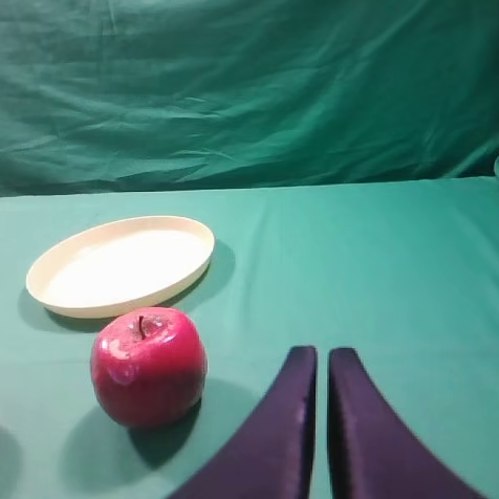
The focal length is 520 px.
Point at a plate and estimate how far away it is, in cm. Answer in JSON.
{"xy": [120, 264], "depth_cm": 56.7}
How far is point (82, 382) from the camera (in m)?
0.41
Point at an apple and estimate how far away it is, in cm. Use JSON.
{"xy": [148, 366], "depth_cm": 32.8}
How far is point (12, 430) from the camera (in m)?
0.38
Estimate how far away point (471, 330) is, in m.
0.43
